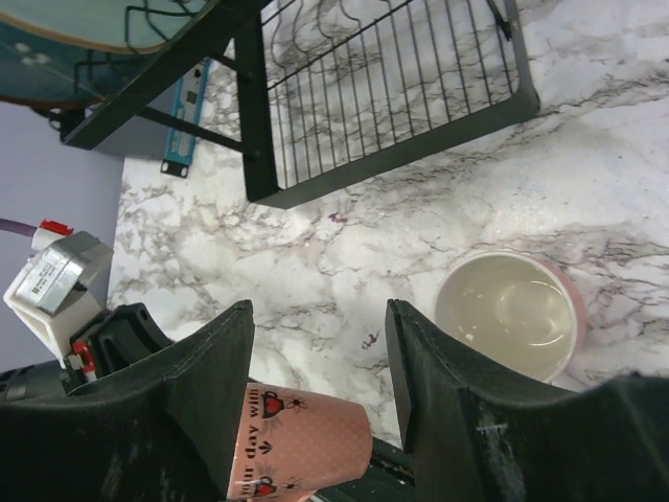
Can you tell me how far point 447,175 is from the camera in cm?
37.0

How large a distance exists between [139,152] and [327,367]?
45.5cm

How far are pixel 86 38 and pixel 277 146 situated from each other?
1.021 feet

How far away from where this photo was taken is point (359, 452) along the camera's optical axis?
0.865ft

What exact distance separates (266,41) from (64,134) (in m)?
0.338

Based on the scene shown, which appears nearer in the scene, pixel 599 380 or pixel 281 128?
pixel 599 380

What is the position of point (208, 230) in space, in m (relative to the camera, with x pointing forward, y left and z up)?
(0.584, 0.184, 0.033)

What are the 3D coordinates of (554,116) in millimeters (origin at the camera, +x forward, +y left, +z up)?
(319, -170, 108)

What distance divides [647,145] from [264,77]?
16.05 inches

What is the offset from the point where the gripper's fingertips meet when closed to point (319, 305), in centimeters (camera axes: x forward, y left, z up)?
(30.3, 1.4, -3.8)

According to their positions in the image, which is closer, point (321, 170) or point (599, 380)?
point (599, 380)

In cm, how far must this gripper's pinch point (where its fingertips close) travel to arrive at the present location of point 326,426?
14.1

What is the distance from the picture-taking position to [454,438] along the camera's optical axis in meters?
0.066

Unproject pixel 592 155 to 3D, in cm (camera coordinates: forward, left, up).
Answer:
(30.2, -18.9, 7.3)

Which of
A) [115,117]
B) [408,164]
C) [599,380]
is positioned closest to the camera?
[115,117]

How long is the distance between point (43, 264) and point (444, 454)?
0.242 m

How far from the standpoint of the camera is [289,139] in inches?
19.55

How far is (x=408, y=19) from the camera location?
1.332 ft

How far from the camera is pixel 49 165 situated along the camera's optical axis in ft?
2.365

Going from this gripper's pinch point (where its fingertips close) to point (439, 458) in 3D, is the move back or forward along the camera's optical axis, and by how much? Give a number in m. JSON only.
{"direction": "back", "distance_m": 0.073}

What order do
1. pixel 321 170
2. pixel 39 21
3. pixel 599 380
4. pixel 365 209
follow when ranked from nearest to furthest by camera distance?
pixel 39 21 < pixel 599 380 < pixel 365 209 < pixel 321 170

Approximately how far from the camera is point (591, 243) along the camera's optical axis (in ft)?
0.980

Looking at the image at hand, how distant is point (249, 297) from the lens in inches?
20.61

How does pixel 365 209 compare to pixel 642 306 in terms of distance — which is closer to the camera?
pixel 642 306

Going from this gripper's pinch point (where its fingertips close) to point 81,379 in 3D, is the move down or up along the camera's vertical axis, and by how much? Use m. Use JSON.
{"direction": "down", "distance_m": 0.058}

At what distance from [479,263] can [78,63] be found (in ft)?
0.828

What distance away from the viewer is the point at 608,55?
29.9 centimetres
